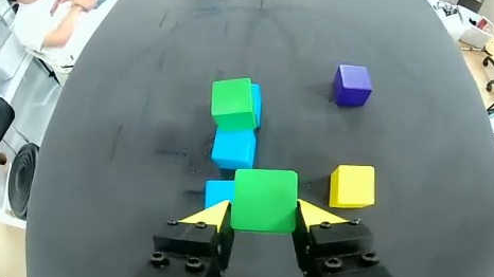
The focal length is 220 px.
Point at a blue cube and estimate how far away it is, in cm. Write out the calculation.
Pixel: (234, 146)
Endpoints: (233, 169), (234, 131)
Span in pixels = sqrt((234 - 233)**2 + (169 - 131)**2) = 38 px
Actual span ~ 3.2 cm
Distance = focal length * actual span / span in pixels = 220 * 3.2 / 38 = 18.5 cm
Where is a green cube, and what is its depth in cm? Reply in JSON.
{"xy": [265, 196], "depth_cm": 10.5}
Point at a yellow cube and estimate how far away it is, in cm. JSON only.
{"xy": [352, 182], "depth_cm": 15.8}
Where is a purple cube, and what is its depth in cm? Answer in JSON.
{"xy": [352, 87], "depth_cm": 19.7}
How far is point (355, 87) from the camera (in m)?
0.20
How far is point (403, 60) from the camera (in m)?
0.25
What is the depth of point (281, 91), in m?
0.24
